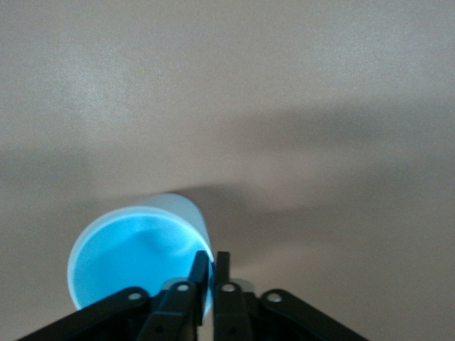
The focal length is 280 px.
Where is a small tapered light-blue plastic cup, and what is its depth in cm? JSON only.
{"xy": [136, 256], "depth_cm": 19.8}
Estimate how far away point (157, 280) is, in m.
0.198
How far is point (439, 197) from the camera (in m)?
0.226
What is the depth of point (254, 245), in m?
0.234
